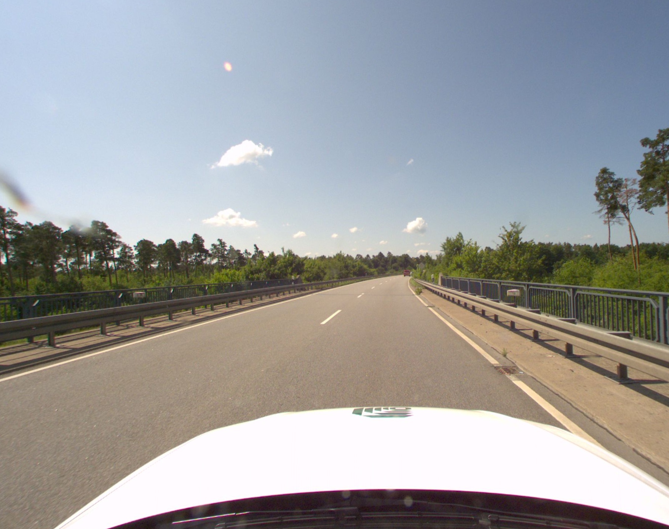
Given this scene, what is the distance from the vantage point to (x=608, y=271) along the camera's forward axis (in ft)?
148

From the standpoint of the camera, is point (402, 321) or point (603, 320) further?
point (402, 321)

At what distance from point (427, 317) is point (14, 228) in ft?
281

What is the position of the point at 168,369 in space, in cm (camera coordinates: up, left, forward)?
(-165, 258, 605)

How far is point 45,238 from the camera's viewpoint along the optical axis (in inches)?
3025

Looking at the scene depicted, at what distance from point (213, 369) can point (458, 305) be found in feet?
35.9

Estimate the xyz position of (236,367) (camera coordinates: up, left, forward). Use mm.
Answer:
(-1655, 1538, 6050)

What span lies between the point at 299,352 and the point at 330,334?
1.96m

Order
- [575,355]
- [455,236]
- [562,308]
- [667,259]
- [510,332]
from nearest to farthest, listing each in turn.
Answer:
[575,355] < [562,308] < [510,332] < [455,236] < [667,259]

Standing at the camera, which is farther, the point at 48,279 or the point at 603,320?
the point at 48,279

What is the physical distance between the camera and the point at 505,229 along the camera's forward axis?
30227 mm

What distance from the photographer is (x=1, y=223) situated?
237 feet

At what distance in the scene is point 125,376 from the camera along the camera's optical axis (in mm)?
5843

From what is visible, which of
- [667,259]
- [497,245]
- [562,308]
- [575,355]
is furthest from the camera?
[667,259]

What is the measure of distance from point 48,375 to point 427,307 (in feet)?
41.4

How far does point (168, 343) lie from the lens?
8569 mm

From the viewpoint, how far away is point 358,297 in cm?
2309

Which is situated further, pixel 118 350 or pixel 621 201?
pixel 621 201

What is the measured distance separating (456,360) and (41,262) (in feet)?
301

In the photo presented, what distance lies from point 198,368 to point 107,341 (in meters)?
3.79

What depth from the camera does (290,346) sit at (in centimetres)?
769

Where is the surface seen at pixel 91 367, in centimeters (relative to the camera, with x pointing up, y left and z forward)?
(-168, 395, 646)

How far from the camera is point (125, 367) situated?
6413 mm
